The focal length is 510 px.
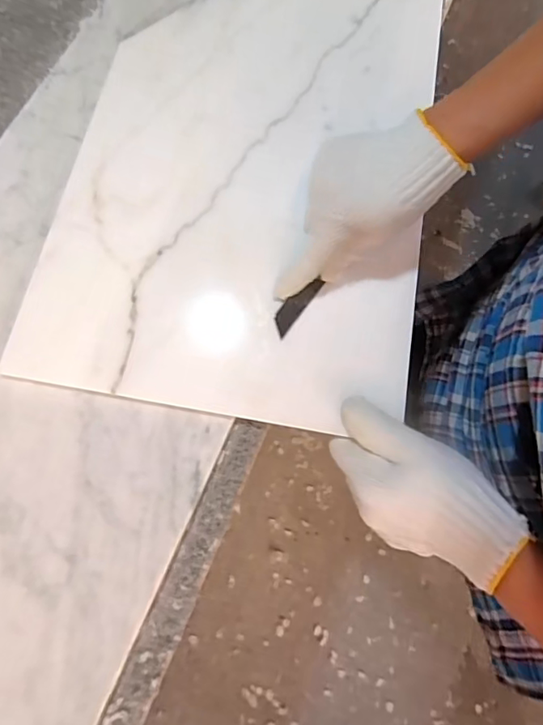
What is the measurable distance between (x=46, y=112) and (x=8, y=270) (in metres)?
0.161

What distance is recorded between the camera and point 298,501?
1184 millimetres

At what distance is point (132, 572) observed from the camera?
1.268ft

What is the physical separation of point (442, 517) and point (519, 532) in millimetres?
44

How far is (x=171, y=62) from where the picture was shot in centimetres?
43.4

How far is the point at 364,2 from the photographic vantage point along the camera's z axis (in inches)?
17.69

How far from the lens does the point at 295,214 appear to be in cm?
41.4

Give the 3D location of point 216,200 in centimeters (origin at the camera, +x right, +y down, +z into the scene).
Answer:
(-4.7, -14.1, 41.7)

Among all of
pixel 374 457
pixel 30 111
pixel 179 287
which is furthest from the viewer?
pixel 30 111

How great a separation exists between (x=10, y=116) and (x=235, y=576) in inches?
38.42

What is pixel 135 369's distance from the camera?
1.302 feet

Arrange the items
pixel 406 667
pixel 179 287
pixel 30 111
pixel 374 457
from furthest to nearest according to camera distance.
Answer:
pixel 406 667, pixel 30 111, pixel 179 287, pixel 374 457

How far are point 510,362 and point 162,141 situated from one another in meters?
0.335

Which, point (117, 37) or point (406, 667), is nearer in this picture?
point (117, 37)

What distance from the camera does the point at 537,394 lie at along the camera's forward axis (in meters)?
0.263

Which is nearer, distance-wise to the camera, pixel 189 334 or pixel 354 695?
pixel 189 334

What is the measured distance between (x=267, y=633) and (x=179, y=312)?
3.071 feet

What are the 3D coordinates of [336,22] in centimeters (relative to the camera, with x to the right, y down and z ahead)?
(6.3, -33.7, 44.3)

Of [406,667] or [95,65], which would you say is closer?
[95,65]

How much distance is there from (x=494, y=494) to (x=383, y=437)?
2.89 inches

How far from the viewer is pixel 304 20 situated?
1.453 ft

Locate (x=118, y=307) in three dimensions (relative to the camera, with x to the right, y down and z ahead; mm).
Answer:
(-121, -49, 408)

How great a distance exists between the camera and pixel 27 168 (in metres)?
0.444
